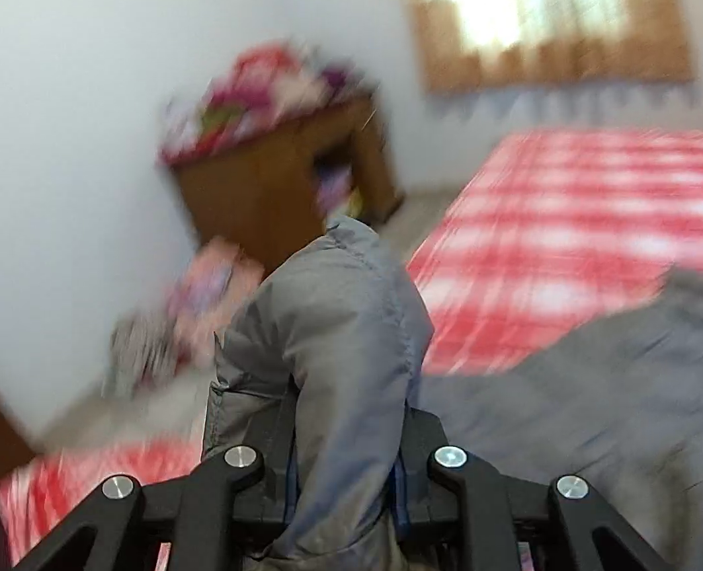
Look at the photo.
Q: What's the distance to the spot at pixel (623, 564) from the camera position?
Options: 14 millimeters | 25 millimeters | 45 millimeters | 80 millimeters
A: 45 millimeters
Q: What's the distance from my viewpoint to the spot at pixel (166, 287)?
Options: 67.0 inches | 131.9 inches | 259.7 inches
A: 67.0 inches
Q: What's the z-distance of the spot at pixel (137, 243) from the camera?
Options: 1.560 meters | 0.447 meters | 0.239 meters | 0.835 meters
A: 1.560 meters
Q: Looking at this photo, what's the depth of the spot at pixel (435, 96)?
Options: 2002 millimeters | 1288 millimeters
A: 2002 millimeters
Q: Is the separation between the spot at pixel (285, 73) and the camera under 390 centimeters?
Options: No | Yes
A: Yes
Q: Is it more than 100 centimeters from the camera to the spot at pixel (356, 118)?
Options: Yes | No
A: Yes
